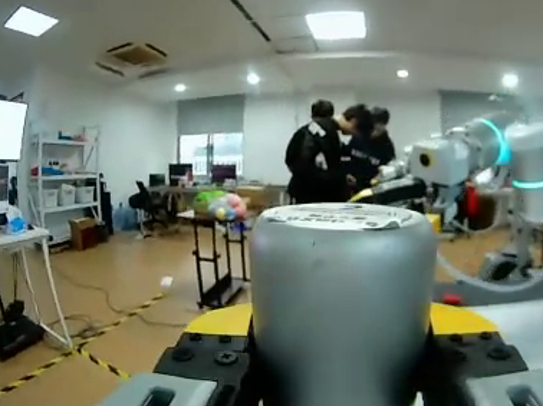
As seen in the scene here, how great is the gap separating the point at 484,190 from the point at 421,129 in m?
1.393

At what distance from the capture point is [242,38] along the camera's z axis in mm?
3236

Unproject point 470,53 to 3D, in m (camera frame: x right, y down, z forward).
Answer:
(2.481, -1.942, 2.956)

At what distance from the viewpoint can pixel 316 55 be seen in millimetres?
3592

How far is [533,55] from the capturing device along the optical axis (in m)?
2.477

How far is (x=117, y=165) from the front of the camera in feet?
15.529

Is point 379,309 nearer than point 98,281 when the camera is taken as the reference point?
Yes

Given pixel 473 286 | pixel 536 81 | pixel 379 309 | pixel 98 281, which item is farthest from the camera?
pixel 536 81

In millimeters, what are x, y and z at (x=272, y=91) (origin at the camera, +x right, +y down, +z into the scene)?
(-41, -1881, 4936)

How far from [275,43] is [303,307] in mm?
3894

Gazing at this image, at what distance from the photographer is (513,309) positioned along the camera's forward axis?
458mm

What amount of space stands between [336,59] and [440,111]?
6.323 ft

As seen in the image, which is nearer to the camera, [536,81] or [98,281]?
[98,281]

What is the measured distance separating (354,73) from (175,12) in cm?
273.7

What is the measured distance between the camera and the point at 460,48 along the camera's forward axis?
285.8 centimetres

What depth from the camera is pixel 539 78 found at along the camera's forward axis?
9.592 feet

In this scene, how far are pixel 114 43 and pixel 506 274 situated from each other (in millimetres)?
4681

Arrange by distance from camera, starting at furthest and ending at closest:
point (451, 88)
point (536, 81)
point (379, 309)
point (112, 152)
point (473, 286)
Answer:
point (112, 152) > point (451, 88) > point (536, 81) > point (473, 286) > point (379, 309)

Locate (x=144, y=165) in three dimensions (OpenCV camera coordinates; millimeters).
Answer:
(-2374, -620, 5252)

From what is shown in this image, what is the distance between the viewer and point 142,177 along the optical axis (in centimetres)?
524.5

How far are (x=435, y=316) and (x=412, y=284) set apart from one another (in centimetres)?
2.9

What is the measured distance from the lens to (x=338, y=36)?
10.021 feet

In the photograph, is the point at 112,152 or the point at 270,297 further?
the point at 112,152
